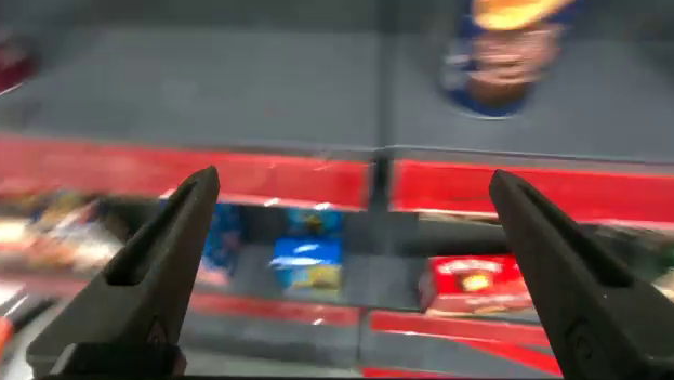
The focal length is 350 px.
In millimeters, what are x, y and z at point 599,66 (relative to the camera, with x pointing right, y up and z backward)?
(218, 103, -293)

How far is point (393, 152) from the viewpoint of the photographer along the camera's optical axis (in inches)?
10.21

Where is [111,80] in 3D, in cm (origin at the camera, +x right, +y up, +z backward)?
(-20.2, 9.8, -31.1)

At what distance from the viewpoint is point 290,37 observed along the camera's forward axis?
0.332 metres

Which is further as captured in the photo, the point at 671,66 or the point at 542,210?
the point at 671,66

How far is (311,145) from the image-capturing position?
26.3 cm

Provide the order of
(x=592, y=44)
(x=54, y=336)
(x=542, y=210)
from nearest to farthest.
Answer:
(x=54, y=336), (x=542, y=210), (x=592, y=44)

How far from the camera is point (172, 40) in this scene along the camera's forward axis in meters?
0.337

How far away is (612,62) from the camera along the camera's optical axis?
0.296 meters

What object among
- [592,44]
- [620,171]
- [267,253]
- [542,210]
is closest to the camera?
[542,210]

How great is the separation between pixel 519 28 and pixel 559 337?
0.185 m

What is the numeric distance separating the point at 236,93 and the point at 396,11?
0.582 feet

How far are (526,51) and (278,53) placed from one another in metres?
0.203

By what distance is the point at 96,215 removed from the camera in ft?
1.785

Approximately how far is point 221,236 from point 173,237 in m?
0.511

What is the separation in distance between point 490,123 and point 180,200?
237 millimetres

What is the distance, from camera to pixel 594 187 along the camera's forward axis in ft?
0.810

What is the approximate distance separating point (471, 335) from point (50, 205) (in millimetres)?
722

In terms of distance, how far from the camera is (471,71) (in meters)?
0.241

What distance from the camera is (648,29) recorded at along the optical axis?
315mm

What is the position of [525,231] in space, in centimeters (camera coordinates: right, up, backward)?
(5.5, -1.2, -10.3)

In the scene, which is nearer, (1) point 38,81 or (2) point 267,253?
(1) point 38,81

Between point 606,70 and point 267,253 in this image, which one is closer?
point 606,70
